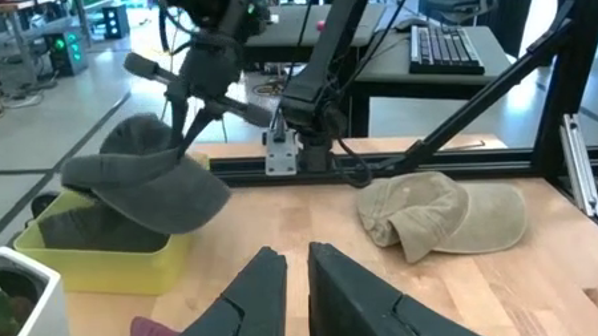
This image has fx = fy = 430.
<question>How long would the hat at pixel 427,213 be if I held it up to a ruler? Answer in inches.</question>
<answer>8.4 inches</answer>
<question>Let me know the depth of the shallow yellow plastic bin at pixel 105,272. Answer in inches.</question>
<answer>19.2 inches</answer>
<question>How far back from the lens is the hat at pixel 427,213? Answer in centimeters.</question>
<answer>53.0 centimeters</answer>
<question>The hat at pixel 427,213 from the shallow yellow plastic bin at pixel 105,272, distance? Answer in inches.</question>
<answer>15.3 inches</answer>
